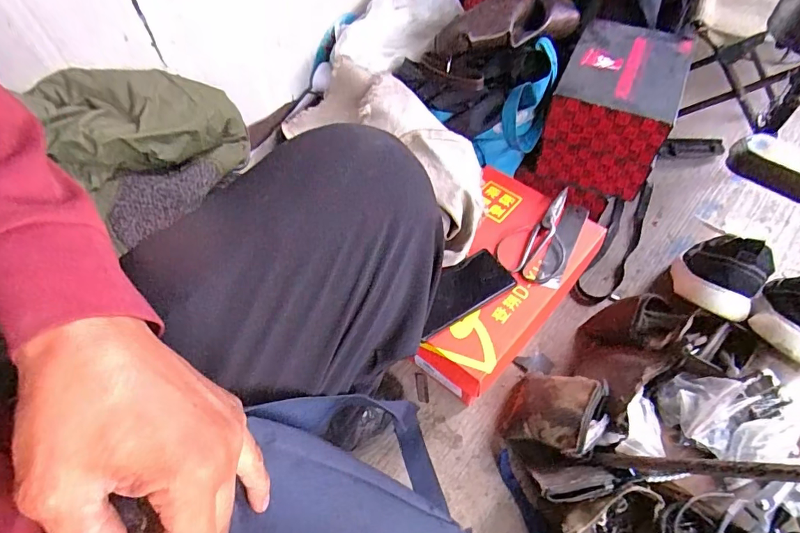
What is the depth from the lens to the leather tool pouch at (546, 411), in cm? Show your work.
Edge pixels: (497, 422), (608, 422)
Physical span across the line of sight ≈ 15.0 cm
Span in the image = 608 - 497 = 111 px
Focal length ≈ 450 px
Distance from the camera = focal length × physical span / span in the image = 450 × 15.0 / 111 = 60.8 cm
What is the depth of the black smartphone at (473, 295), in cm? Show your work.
Edge pixels: (422, 336), (515, 279)
Physical span across the line of sight ≈ 15.0 cm
Span in the image = √((515 - 422)² + (336 - 279)²) = 109 px
Distance from the camera = focal length × physical span / span in the image = 450 × 15.0 / 109 = 61.9 cm
